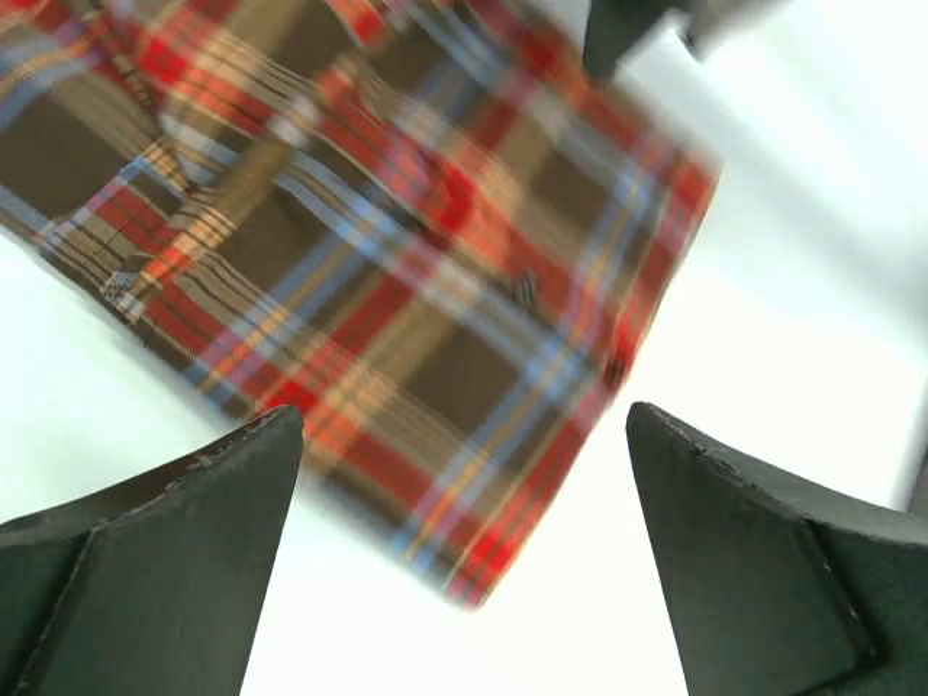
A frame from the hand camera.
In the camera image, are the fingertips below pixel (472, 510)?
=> no
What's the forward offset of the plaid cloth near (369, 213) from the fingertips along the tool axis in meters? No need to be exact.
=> 0.14 m
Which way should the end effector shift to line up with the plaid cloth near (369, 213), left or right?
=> left
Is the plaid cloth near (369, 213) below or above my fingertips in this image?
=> above
